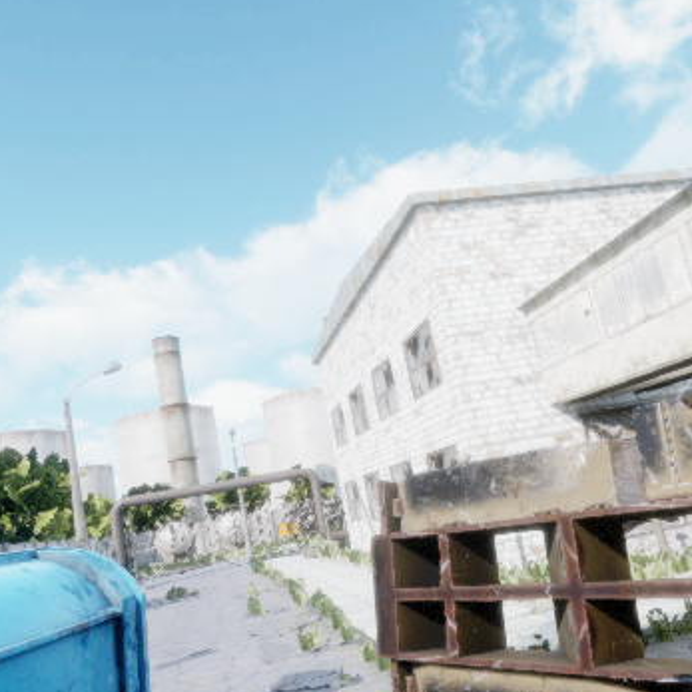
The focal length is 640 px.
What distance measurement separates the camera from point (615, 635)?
5774 millimetres

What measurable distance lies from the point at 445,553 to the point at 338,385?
26090 millimetres

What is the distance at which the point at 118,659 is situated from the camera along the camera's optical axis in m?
6.60

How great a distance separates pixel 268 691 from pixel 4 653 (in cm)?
588

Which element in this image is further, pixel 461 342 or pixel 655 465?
pixel 461 342

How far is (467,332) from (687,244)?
261 inches

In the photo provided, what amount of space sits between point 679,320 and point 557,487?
30.1 feet

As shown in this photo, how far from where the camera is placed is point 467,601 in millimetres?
6787

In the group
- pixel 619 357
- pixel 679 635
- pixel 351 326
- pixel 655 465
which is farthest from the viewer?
pixel 351 326

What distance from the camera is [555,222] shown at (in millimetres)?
20657

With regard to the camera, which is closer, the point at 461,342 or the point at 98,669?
the point at 98,669

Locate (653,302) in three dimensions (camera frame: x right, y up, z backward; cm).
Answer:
(949, 124, -2058)

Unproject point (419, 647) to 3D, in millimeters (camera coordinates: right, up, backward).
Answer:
(859, -3540, -7218)

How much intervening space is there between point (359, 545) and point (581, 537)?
28.1 metres

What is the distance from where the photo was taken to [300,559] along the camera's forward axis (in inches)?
1477

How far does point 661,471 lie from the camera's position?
18.3ft

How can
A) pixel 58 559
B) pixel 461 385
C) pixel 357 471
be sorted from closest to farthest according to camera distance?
pixel 58 559, pixel 461 385, pixel 357 471

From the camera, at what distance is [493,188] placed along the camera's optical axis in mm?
20241

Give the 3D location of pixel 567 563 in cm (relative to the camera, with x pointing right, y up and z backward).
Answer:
(202, -201, -580)

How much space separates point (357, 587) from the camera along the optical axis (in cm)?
2046

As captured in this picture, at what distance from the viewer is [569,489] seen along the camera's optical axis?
6.24 metres

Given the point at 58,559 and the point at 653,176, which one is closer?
the point at 58,559

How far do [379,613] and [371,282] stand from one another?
18757 mm
